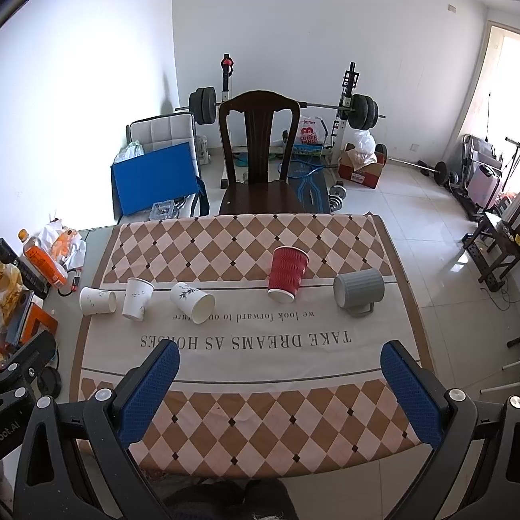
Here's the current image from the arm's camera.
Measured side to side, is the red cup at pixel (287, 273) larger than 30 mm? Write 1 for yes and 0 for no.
1

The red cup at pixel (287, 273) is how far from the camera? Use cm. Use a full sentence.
The red cup at pixel (287, 273) sits 56.7 cm from the camera.

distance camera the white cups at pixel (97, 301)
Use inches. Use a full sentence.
The white cups at pixel (97, 301) appears at a camera distance of 19.5 in.

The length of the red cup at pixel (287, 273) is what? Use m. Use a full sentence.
The real-world length of the red cup at pixel (287, 273) comes to approximately 0.132 m.

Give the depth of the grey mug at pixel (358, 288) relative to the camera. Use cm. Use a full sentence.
The grey mug at pixel (358, 288) lies at roughly 54.3 cm from the camera.

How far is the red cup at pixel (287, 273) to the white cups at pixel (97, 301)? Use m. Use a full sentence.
The distance of the red cup at pixel (287, 273) from the white cups at pixel (97, 301) is about 0.491 m.

